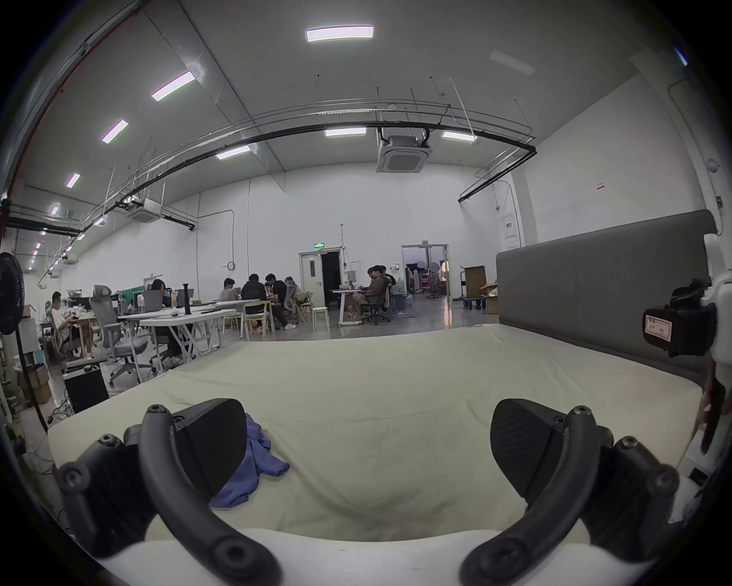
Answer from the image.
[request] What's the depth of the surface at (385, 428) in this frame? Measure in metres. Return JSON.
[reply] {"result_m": 0.452}
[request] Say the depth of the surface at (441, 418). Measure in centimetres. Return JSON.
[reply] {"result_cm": 46.2}
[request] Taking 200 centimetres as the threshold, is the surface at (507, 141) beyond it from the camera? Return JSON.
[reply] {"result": true}
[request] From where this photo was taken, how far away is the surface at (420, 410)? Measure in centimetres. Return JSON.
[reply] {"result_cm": 51.6}
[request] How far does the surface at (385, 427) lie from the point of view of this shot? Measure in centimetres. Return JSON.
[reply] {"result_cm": 45.4}
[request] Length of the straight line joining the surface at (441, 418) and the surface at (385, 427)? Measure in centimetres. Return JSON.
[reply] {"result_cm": 14.1}
